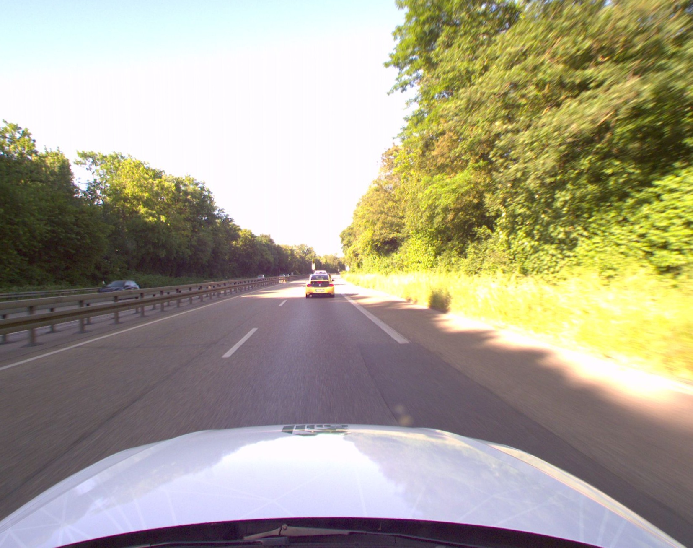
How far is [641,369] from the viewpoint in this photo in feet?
21.8

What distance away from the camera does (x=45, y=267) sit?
1268 inches

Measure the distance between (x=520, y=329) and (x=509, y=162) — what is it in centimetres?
473

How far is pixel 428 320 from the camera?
12.9 m

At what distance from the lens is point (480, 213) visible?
24583mm

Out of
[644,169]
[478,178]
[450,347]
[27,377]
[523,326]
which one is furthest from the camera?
[478,178]

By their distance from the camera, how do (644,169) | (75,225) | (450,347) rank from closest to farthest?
(450,347)
(644,169)
(75,225)

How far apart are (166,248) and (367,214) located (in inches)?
1127

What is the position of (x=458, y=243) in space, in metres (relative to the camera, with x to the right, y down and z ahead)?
(6.64, -1.81, 25.32)

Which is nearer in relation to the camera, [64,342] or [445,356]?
[445,356]

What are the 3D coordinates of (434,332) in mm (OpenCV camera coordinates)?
(2143, 1437, 10439)

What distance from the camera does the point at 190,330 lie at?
10.4 m

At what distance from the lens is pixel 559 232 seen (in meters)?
14.2

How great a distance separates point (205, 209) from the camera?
3012 inches

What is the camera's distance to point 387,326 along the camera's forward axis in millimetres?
11416

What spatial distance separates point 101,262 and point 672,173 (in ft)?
152

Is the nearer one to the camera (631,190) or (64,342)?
(64,342)

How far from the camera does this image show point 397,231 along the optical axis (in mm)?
43250

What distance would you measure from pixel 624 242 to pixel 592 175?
13.4 ft

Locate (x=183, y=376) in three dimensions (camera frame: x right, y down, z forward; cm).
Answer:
(-240, 148, 575)

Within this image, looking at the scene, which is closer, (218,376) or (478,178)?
(218,376)

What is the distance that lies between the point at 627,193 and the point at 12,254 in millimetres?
36237

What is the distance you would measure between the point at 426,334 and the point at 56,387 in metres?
7.66
